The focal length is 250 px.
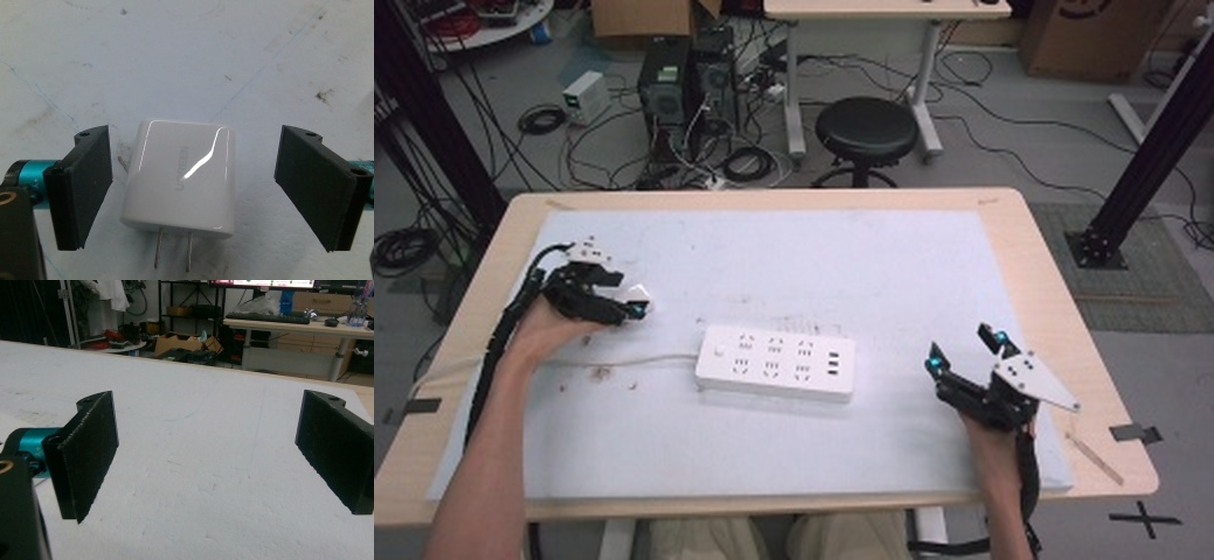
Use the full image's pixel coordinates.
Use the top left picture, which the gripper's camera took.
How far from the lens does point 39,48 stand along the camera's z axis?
17.7 cm

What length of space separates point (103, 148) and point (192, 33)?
126 millimetres

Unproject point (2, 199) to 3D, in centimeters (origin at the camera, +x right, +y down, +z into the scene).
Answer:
(-4.9, 1.6, 6.4)

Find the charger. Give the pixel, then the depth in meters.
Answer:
(181,178), 0.107 meters

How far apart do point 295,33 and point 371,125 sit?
8.2 cm

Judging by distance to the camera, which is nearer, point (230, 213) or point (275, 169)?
point (230, 213)

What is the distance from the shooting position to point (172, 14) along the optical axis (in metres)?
0.20

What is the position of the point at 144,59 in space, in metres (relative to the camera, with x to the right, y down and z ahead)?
(-0.030, -0.055, 0.174)

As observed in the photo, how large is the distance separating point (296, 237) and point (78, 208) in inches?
4.04

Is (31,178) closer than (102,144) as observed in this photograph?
Yes

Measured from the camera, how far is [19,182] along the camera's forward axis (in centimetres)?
7.4

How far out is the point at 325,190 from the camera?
0.266 feet

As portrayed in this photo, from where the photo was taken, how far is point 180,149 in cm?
11.2

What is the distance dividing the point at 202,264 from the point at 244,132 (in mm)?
75

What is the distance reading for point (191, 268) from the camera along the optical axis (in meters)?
0.12

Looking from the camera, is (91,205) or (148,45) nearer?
(91,205)

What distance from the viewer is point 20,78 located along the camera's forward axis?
0.540ft

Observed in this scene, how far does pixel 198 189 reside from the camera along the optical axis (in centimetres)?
10.5
